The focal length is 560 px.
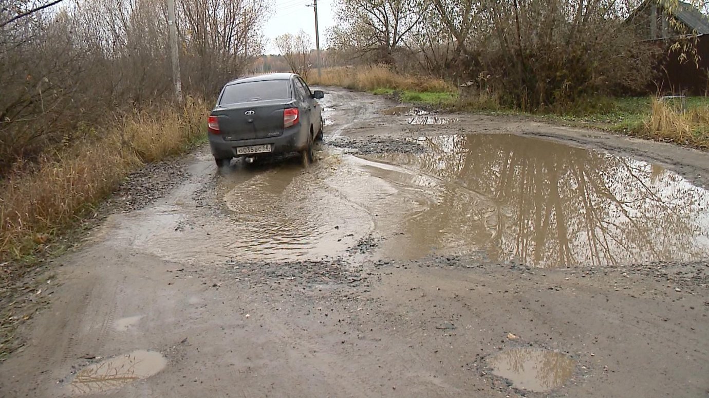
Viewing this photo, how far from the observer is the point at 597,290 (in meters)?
4.45

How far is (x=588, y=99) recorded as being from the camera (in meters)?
16.4

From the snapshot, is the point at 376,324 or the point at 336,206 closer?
the point at 376,324

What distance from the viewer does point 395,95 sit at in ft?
87.2

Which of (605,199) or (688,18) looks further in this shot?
(688,18)

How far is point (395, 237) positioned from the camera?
5938 millimetres

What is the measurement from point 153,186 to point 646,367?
771 cm

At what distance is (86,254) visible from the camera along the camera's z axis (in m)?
5.94

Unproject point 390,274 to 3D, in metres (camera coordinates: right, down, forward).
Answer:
(0.32, 0.67, 4.97)

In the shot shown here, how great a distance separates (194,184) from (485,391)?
22.8 feet

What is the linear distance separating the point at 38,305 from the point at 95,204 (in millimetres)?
3273

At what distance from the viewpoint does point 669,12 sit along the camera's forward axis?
6418 millimetres

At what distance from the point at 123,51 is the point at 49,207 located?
10.1 metres

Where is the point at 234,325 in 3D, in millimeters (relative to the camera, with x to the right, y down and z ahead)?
(-893, 939, 4168)

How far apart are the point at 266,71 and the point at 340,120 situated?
1884 inches

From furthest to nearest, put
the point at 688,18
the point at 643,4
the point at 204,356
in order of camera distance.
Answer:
the point at 688,18 > the point at 643,4 > the point at 204,356

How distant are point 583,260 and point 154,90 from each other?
13080mm

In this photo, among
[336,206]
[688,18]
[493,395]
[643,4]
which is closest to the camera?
[493,395]

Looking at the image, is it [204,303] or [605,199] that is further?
[605,199]

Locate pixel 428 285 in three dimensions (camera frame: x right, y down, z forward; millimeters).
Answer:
(618, 722, 4715)

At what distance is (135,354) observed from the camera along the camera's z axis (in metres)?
3.85

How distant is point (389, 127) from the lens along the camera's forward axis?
1498 cm

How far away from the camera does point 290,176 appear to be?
9305 millimetres
